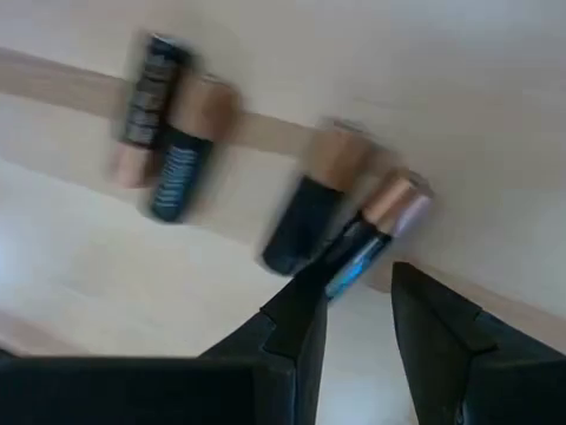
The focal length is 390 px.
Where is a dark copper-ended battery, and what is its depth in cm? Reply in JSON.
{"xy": [166, 63], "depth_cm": 11.2}
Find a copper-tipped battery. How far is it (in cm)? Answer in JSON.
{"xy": [336, 155], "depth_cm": 10.4}
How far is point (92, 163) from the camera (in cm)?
13.9
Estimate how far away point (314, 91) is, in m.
0.109
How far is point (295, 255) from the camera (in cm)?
11.2
